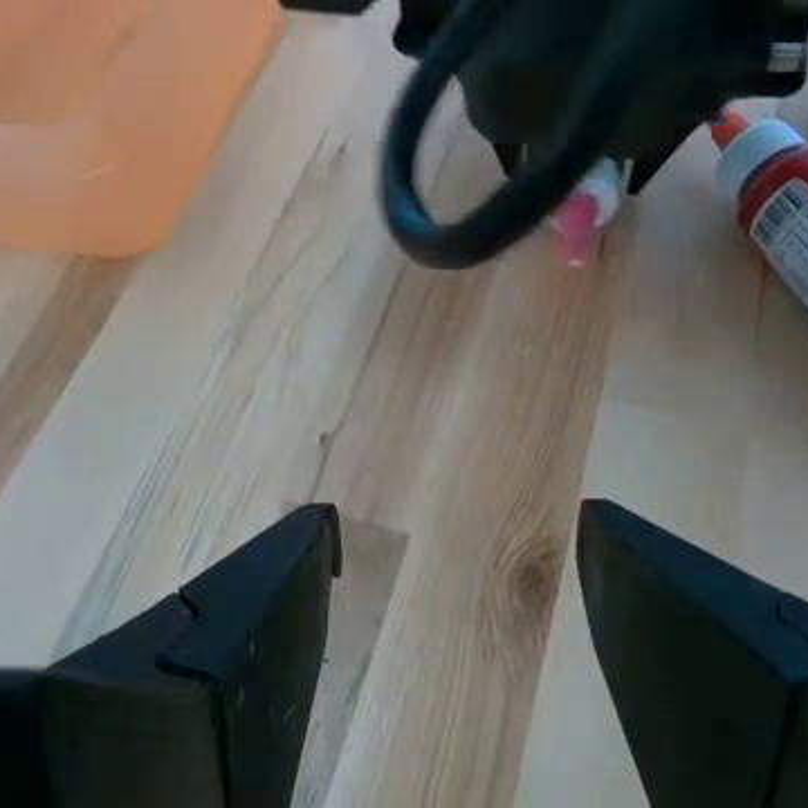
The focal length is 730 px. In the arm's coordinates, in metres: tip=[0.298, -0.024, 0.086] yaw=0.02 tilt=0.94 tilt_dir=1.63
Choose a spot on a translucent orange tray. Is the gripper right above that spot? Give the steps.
Translucent orange tray: at (41, 153)
Where the gripper would land: (455, 689)
Gap right in the picture ≈ -0.123 m
Gap up in the picture ≈ 0.151 m
Picture right, in the arm's axes = (cos(yaw), sin(yaw)) = (cos(0.02), sin(0.02)) = (1.000, 0.020)
Picture up, in the arm's axes = (-sin(yaw), cos(yaw)) = (-0.020, 1.000)
Move = gap right · picture right + gap up · picture up = -0.123 · (1.000, 0.020) + 0.151 · (-0.020, 1.000) = (-0.126, 0.149) m
Target = tip + move = (0.298, -0.024) + (-0.126, 0.149) = (0.172, 0.125) m
Length of the move = √((-0.126)² + 0.149²) = 0.195 m
Lined up (within 0.02 m)? 0.195 ≥ 0.02, so no
